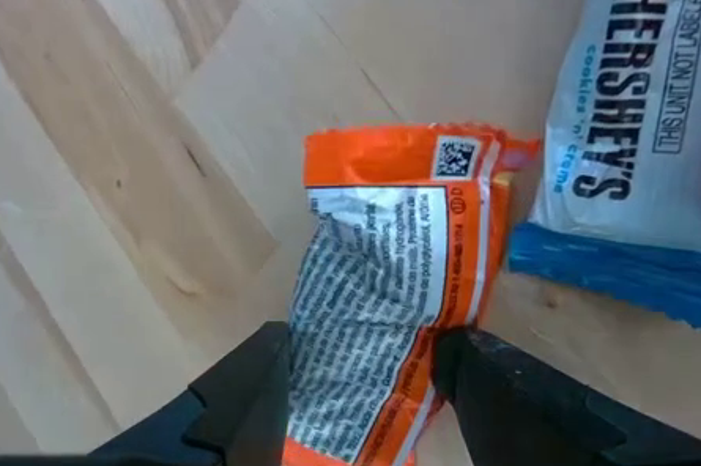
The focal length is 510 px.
### Is the white-and-blue candy at [630, 134] less or more of a hazard to an arm working on the left side of the view than to one on the right?
Less

### To tow the orange-wrapped candy at [377, 284] farther from the white-and-blue candy at [630, 134], which way should the robot drag it, right or left?
Left

### In pixel coordinates with the origin at the top-left and y increasing downward, which has the larger y value: the white-and-blue candy at [630, 134] or the orange-wrapped candy at [377, 284]?
The orange-wrapped candy

